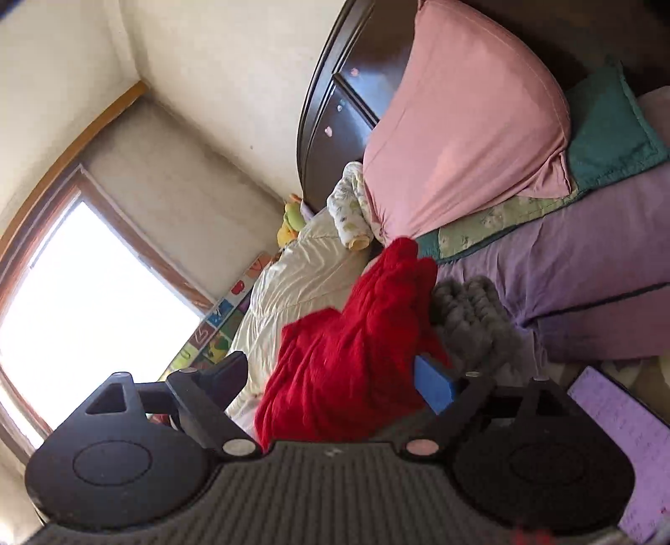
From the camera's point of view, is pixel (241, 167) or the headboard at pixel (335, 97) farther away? pixel (241, 167)
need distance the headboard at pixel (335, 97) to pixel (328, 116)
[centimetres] 10 centimeters
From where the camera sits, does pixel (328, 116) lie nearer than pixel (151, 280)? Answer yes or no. yes
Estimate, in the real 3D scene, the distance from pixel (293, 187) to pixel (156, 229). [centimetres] 86 centimeters
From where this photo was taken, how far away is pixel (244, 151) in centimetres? 154 centimeters
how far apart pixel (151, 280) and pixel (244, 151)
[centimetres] 95 centimeters
